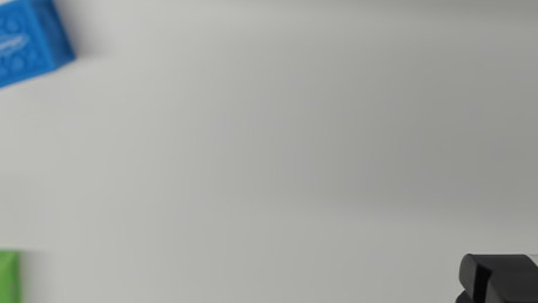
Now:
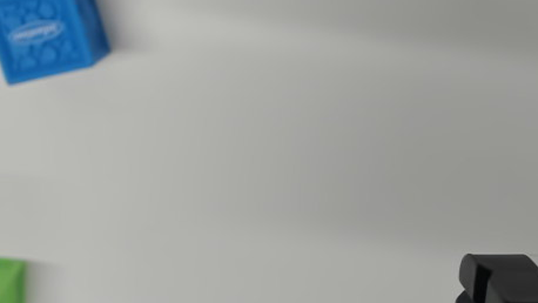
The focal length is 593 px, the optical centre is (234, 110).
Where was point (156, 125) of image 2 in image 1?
[122, 119]
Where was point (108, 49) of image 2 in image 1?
[73, 56]
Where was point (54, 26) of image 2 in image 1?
[20, 38]
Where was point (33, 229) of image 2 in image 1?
[22, 221]
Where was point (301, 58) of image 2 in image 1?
[243, 50]
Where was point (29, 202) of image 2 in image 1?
[17, 197]
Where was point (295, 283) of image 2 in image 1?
[259, 252]
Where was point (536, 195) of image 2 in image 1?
[464, 155]
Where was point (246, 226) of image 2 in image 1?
[210, 203]
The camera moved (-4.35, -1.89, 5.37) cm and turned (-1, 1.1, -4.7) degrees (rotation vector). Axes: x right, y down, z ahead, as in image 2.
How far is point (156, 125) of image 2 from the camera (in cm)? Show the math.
Same point in image 1: (122, 119)
Lens distortion: small
Without the rotation = (122, 119) rotated by (1, -1.1, 4.7) degrees = (110, 99)
Parallax in x = 110 - 156 = -46 px
Pixels from centre = 110 - 234 = -124 px
Depth = (focal length · move right - pixels from centre · move ahead) / parallax = (593 · (-4.35) - (-124) · 5.37) / (-46) = (-2579.55 - (-665.88)) / (-46) = -1913.67 / (-46) = 41.6 cm
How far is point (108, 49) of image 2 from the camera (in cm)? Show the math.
Same point in image 1: (73, 56)
Lens distortion: small
Without the rotation = (73, 56) rotated by (1, -1.1, 4.7) degrees = (66, 32)
Parallax in x = 66 - 108 = -42 px
Pixels from centre = 66 - 234 = -168 px
Depth = (focal length · move right - pixels from centre · move ahead) / parallax = (593 · (-4.35) - (-168) · 5.37) / (-42) = (-2579.55 - (-902.16)) / (-42) = -1677.39 / (-42) = 39.9 cm
